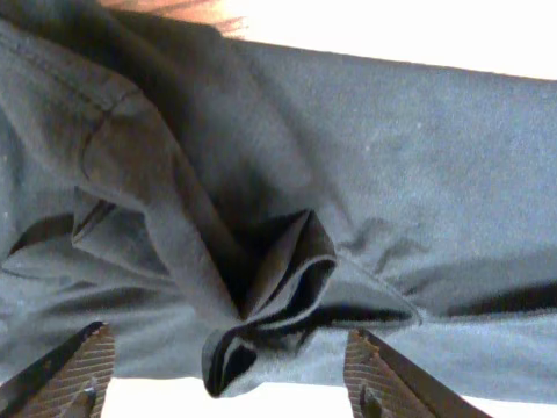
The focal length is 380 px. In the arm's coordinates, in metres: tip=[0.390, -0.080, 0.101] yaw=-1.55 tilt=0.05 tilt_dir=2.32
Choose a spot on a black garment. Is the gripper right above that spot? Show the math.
Black garment: pixel (243, 197)
Where the gripper would land: (237, 186)
Offset right in the image ~ 0.003 m
Offset up in the image ~ -0.006 m
Image right, in the arm's axes = (cos(yaw), sin(yaw)) = (cos(-1.55), sin(-1.55)) = (0.021, -1.000)
Image up, in the arm's axes = (-sin(yaw), cos(yaw)) = (1.000, 0.021)
Move = offset right * image right + offset up * image up = 0.003 * (0.021, -1.000) + (-0.006) * (1.000, 0.021) = (-0.006, -0.003) m
Target = tip + move = (0.390, -0.080) + (-0.006, -0.003) = (0.384, -0.083) m
Length of the move = sqrt((-0.006)**2 + (-0.003)**2) = 0.007 m
Lined up (within 0.02 m)? 0.007 < 0.02, so yes
